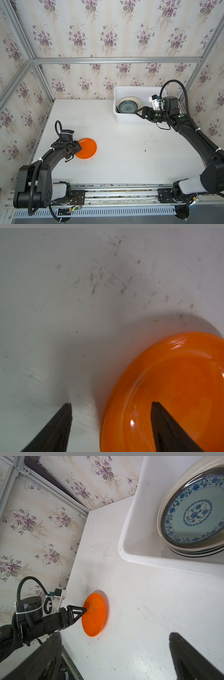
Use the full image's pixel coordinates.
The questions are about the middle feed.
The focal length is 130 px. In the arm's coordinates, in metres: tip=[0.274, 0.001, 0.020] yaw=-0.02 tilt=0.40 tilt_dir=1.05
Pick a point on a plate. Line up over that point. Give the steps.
Plate: at (188, 392)
Going straight down, the gripper lands at: (109, 403)
Offset right in the image ≈ 0.077 m
Offset up in the image ≈ 0.000 m
Image right, in the arm's axes = (cos(yaw), sin(yaw)) = (cos(-0.02), sin(-0.02)) = (1.000, -0.020)
Image up, in the arm's axes = (-sin(yaw), cos(yaw)) = (0.020, 1.000)
Move = offset right × image right + offset up × image up = 0.077 × (1.000, -0.020) + 0.000 × (0.020, 1.000) = (0.077, -0.002) m
New position = tip + move = (0.274, 0.001) + (0.077, -0.002) = (0.351, -0.001) m
Distance to move = √(0.077² + (-0.002)²) = 0.077 m
Lined up already (within 0.02 m)? 0.077 ≥ 0.02, so no
